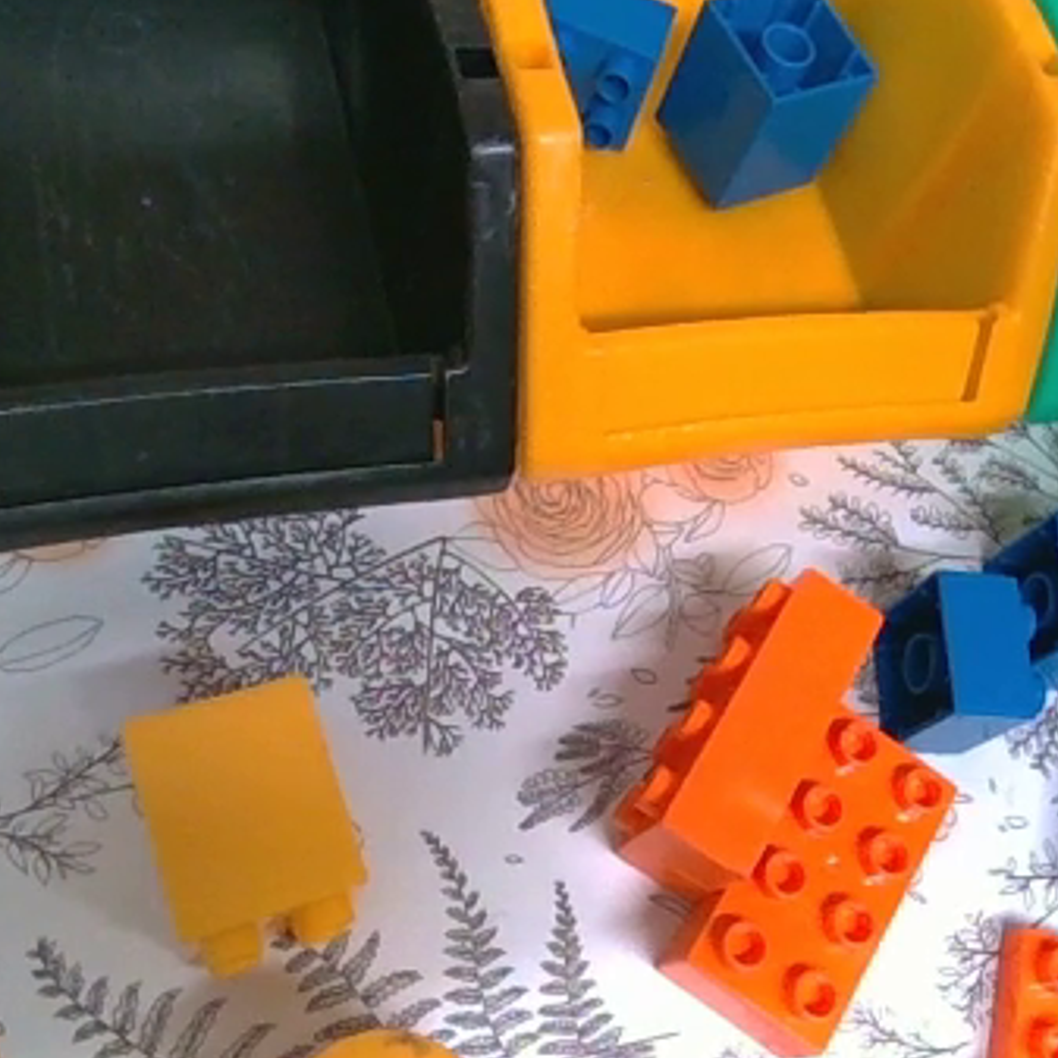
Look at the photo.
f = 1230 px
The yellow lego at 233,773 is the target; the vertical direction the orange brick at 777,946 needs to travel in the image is up.
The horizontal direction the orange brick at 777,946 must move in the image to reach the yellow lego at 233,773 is left.
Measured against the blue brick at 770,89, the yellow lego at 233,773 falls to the left in the image.
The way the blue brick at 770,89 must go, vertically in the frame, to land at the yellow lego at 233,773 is down.
